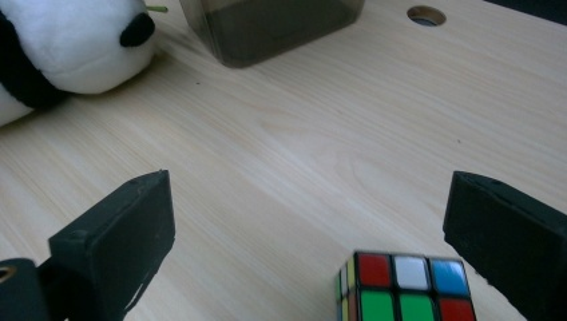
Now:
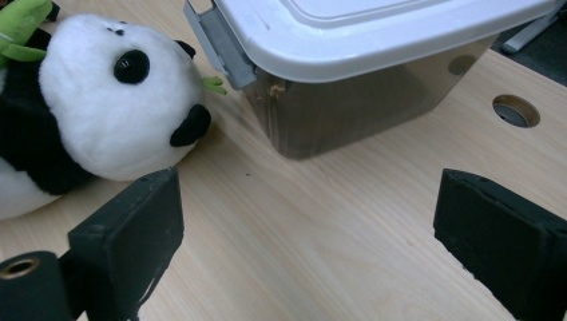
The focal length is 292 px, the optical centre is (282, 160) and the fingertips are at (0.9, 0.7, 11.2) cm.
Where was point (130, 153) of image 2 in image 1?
[84, 49]
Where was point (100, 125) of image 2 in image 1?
[53, 21]
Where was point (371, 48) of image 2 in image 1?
out of view
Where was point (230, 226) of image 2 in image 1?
[187, 120]
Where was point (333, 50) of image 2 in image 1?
out of view
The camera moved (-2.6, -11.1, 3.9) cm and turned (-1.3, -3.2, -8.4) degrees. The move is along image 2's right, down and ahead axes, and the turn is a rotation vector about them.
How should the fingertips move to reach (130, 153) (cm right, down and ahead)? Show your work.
Same point in image 1: (84, 49)
Lens distortion: small
With the camera's turn undone = (84, 49) rotated by (1.3, 3.2, 8.4) degrees = (123, 19)
Parallax in y = 19 - 153 = -134 px
Pixels from centre = 19 - 160 = -141 px
Depth = (focal length * move down - pixels from centre * move ahead) / parallax = (292 * (-11.1) - (-141) * 3.9) / (-134) = (-3241.2 - (-549.9)) / (-134) = -2691.3 / (-134) = 20.1 cm
Right of the camera = (x - centre x) * depth / focal length = (130 - 282) * 20.1 / 292 = -10.5 cm
Down from the camera = (y - centre y) * depth / focal length = (153 - 160) * 20.1 / 292 = -0.5 cm
From the fingertips = (right, down, depth) - fingertips = (-10.5, -0.5, 20.1) - (0.9, 0.7, 11.2) = (-11.4, -1.2, 8.9) cm
Would closing now pinch that exact spot? no
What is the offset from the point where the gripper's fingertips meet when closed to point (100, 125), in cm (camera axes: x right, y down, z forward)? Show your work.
Same point in image 1: (53, 21)
Lens distortion: small
With the camera's turn undone = (53, 21) rotated by (1.3, 3.2, 8.4) degrees = (98, -12)
Parallax in y = -12 - 125 = -137 px
Pixels from centre = -12 - 160 = -172 px
Depth = (focal length * move down - pixels from centre * move ahead) / parallax = (292 * (-11.1) - (-172) * 3.9) / (-137) = (-3241.2 - (-670.8)) / (-137) = -2570.4 / (-137) = 18.8 cm
Right of the camera = (x - centre x) * depth / focal length = (100 - 282) * 18.8 / 292 = -11.7 cm
Down from the camera = (y - centre y) * depth / focal length = (125 - 160) * 18.8 / 292 = -2.3 cm
From the fingertips = (right, down, depth) - fingertips = (-11.7, -2.3, 18.8) - (0.9, 0.7, 11.2) = (-12.6, -3.0, 7.6) cm
Would closing now pinch that exact spot? no
